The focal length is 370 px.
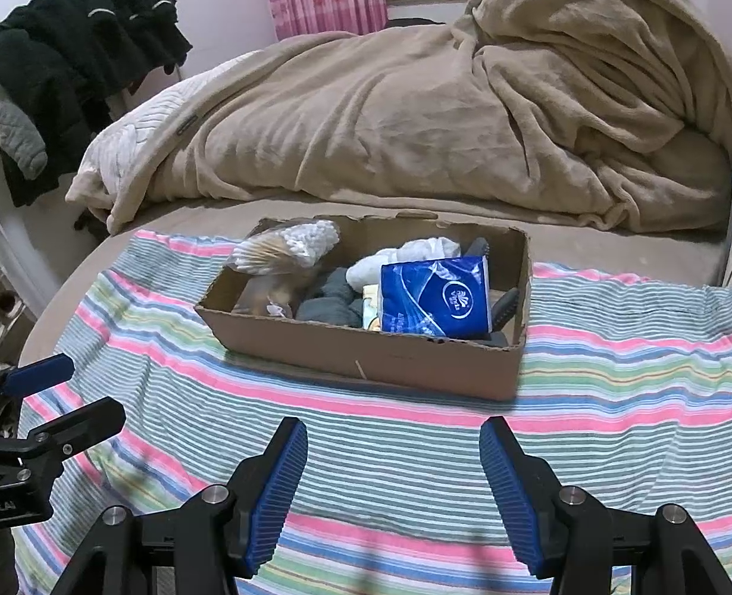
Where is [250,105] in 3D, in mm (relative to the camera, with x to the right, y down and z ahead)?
(-206, -339, 558)

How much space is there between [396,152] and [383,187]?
0.187 feet

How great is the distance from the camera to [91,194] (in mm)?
599

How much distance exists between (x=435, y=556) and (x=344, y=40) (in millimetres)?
861

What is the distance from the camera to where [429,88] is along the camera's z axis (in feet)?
1.412

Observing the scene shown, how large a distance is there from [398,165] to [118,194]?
21.42 inches

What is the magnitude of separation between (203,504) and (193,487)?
22.0cm

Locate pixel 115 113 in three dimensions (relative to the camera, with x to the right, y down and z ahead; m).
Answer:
(-1.165, -0.868, 1.239)

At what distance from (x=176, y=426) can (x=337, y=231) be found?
0.742 feet

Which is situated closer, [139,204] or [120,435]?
[120,435]

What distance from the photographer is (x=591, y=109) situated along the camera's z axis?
34.9 cm

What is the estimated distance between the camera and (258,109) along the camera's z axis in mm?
528

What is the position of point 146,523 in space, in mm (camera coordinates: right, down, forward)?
(-55, 53, 65)

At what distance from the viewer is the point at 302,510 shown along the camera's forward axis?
21.5 centimetres

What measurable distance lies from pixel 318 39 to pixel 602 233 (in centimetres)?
66.3

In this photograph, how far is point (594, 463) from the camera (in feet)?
0.617

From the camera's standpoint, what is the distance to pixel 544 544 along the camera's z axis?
0.186 ft

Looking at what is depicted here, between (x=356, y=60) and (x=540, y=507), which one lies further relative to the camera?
(x=356, y=60)

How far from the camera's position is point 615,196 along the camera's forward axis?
38.1cm

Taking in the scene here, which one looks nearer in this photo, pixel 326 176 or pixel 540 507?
pixel 540 507

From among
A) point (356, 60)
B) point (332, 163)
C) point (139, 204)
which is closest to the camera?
point (332, 163)

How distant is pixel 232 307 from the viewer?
0.326 m

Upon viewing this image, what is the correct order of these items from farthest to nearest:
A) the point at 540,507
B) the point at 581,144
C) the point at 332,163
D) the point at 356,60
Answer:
the point at 356,60, the point at 332,163, the point at 581,144, the point at 540,507
